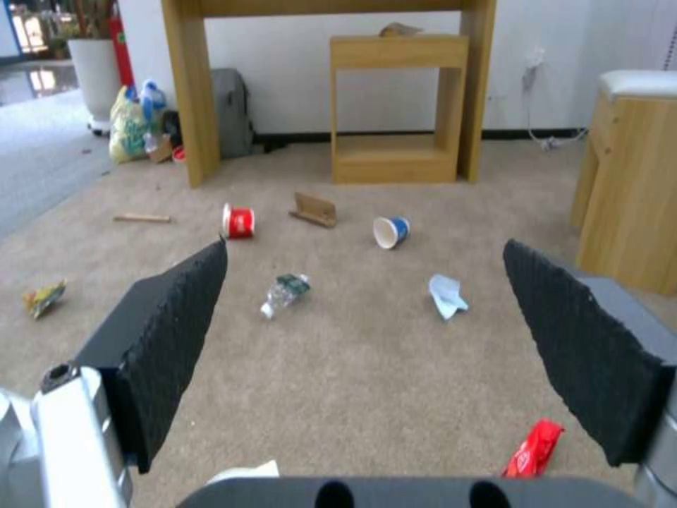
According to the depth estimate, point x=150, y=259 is 44.8 inches from the camera.
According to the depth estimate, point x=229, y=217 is 47.1 inches from the camera.
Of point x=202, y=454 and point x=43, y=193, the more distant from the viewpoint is point x=43, y=193.
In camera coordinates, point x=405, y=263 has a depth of 42.5 inches.
